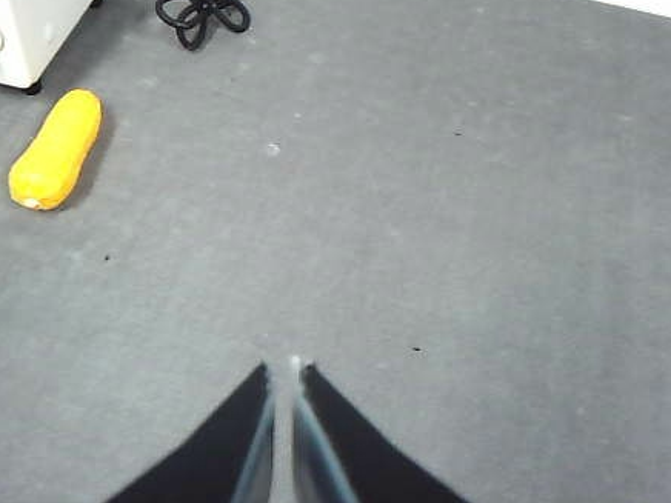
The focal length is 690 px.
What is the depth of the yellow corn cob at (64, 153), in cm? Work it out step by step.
Physical size ≈ 4.1 cm
Opposite edges: (37, 135), (80, 165)
Size in the image = sqrt((80 - 37)^2 + (165 - 135)^2) = 52 px
Distance = focal length * physical size / size in the image = 690 * 4.1 / 52 = 54.4 cm
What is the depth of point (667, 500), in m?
0.468
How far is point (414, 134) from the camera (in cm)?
65.7
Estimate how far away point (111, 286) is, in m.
0.525
